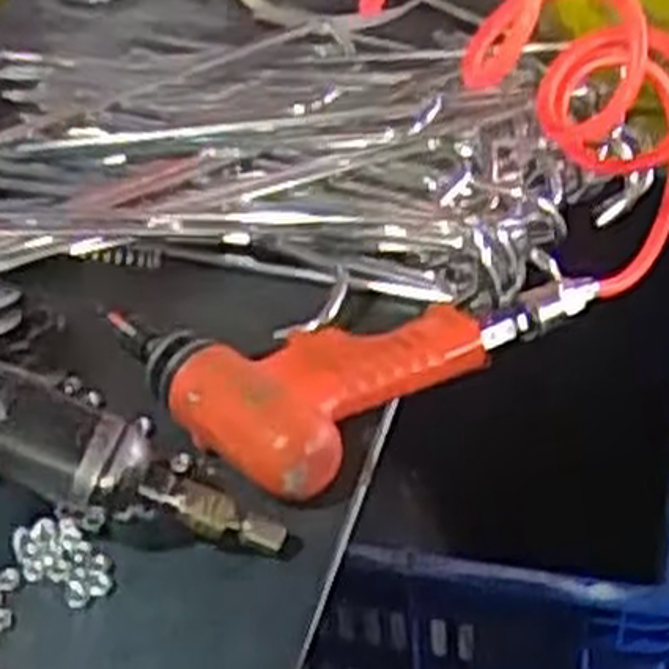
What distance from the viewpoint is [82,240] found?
672 mm

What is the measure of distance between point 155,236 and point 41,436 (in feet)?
0.661

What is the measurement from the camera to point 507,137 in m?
0.673

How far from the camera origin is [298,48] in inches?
30.86

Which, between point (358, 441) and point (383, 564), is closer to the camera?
point (358, 441)

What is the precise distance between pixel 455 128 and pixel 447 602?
0.270 metres

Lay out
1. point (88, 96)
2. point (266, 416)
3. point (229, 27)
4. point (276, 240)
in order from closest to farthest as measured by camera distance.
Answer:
point (266, 416)
point (276, 240)
point (88, 96)
point (229, 27)

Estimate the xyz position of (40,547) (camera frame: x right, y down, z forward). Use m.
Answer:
(-0.125, 0.090, 0.533)

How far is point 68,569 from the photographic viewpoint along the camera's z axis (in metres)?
0.525

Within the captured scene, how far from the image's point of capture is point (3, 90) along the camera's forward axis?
824mm

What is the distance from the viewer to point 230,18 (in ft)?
3.089

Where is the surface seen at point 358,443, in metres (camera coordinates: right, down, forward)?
(0.011, 0.051, 0.590)

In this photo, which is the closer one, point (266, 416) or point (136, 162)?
point (266, 416)

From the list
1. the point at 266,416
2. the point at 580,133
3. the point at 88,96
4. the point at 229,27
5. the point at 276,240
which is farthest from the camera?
the point at 229,27

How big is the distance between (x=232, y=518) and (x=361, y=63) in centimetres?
34.9

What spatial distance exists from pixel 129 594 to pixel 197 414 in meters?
0.084

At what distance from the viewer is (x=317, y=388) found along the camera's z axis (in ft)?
1.836

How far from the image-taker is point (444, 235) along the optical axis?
63.8 cm

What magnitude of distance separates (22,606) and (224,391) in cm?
12.4

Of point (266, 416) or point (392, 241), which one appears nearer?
point (266, 416)

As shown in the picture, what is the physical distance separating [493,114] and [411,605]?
0.920 feet

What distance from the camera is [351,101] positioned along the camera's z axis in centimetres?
70.5

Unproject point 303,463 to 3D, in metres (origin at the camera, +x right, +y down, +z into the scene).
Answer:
(-0.013, 0.054, 0.527)
